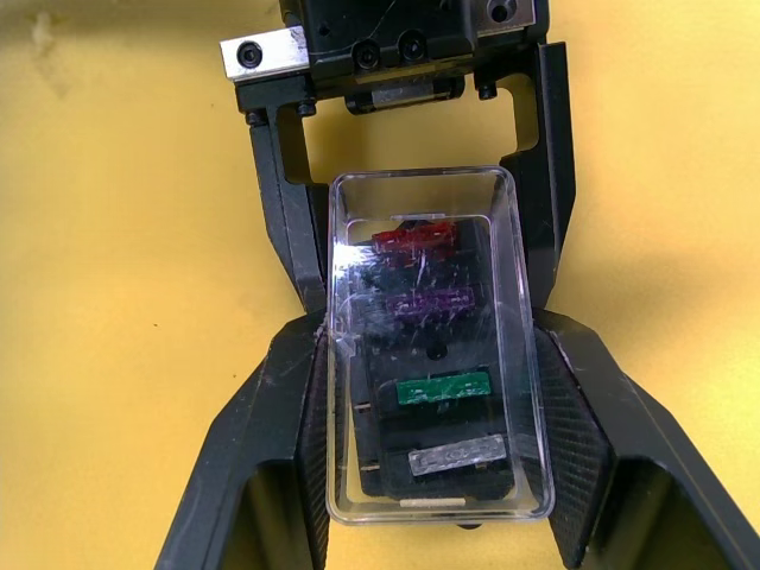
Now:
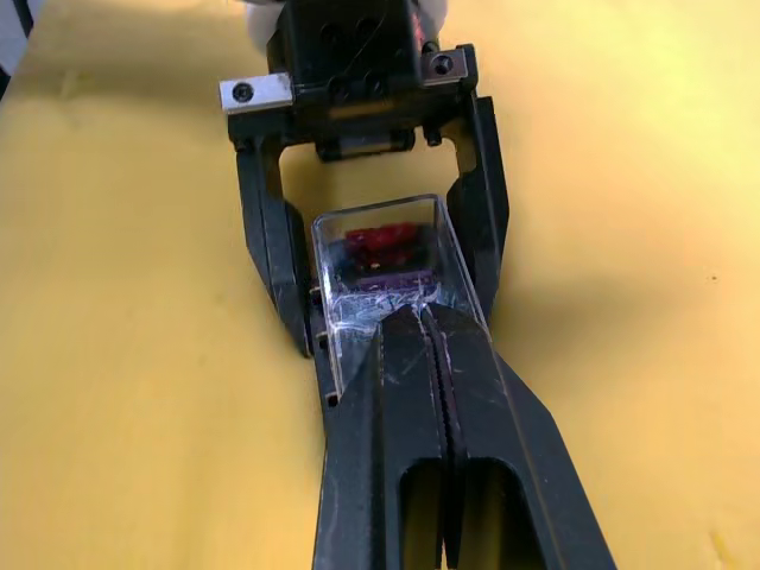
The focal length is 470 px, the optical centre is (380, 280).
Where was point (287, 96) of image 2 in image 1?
[304, 59]
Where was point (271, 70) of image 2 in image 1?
[283, 18]
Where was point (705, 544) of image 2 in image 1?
out of view
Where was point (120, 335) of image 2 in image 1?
[150, 341]
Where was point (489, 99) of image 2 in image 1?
[563, 45]
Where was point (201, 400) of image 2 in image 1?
hidden
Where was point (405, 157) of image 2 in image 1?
[453, 104]
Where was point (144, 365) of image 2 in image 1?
[179, 375]
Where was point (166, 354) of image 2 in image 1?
[201, 363]
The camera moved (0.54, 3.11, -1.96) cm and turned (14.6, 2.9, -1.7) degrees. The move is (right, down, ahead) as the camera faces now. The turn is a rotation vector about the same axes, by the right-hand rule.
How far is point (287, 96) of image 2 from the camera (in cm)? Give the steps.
Match in image 1: (304, 59)
Lens distortion: small
Without the rotation = (304, 59) rotated by (-14.6, -2.9, 1.7) degrees = (291, 189)
Shift in y = 189 - 96 = 93 px
Pixels from centre = 189 - 280 = -91 px
Depth = (focal length × move down - pixels from centre × move ahead) / shift = (470 × 3.11 - (-91) × (-1.96)) / 93 = (1461.7 - 178.36) / 93 = 1283.34 / 93 = 13.8 cm
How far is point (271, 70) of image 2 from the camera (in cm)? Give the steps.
Match in image 1: (283, 18)
Lens distortion: small
Without the rotation = (283, 18) rotated by (-14.6, -2.9, 1.7) degrees = (274, 154)
Shift in y = 154 - 70 = 84 px
Pixels from centre = 154 - 280 = -126 px
Depth = (focal length × move down - pixels from centre × move ahead) / shift = (470 × 3.11 - (-126) × (-1.96)) / 84 = (1461.7 - 246.96) / 84 = 1214.74 / 84 = 14.5 cm
